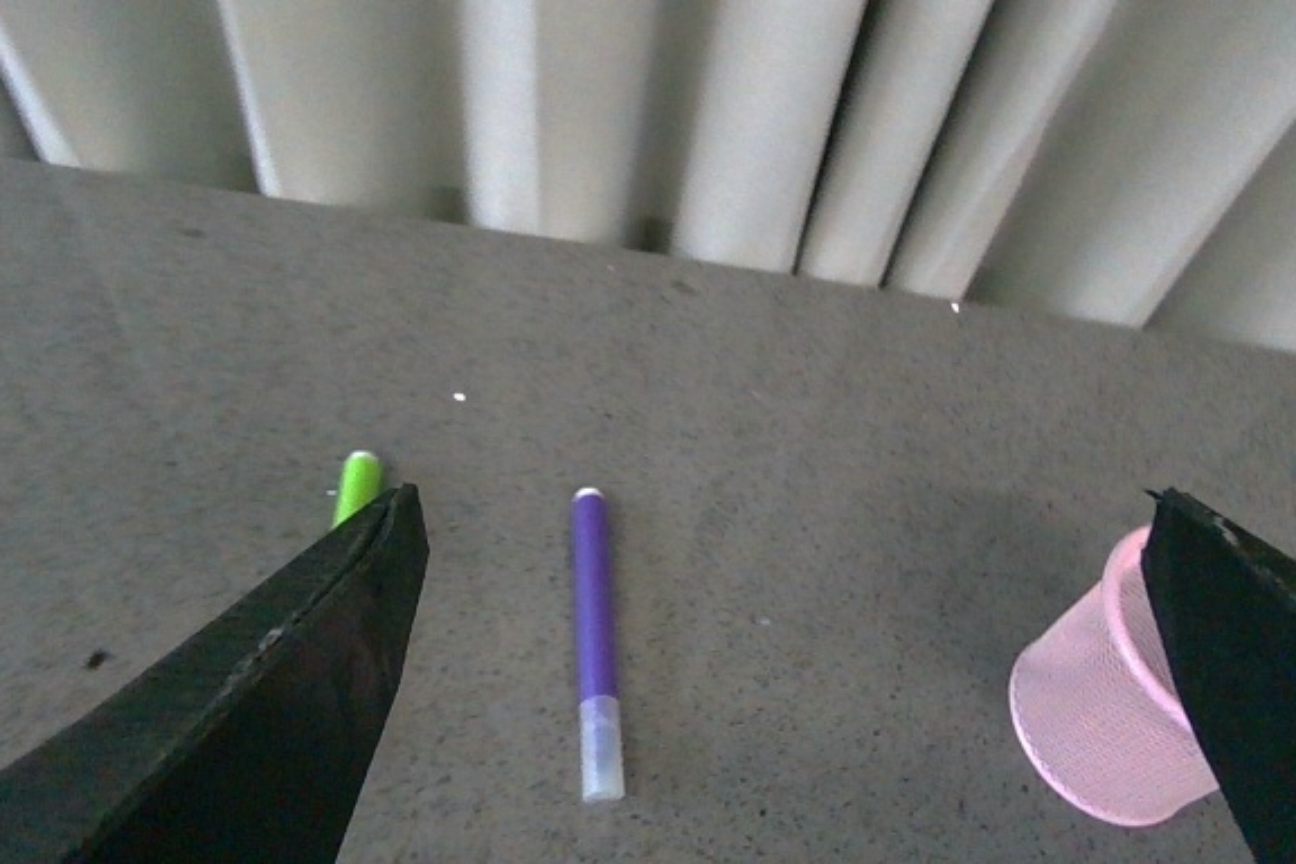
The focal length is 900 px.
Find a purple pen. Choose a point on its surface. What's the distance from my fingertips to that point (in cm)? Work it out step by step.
Where the fingertips would meet: at (775, 526), depth ≈ 10.2 cm
Purple pen: at (599, 723), depth ≈ 34.4 cm
Ahead = object depth - fingertip depth = 34.4 - 10.2 = 24.2 cm
Right of the fingertips ≈ -4.6 cm
Down from the fingertips ≈ 12.7 cm
Total distance = √(ahead² + right² + down²) = √(24.2² + (-4.6)² + 12.7²) = 27.7 cm
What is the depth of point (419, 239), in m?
0.538
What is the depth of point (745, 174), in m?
0.513
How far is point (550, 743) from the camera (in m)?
0.346
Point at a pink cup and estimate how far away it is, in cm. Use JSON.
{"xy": [1069, 696], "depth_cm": 34.3}
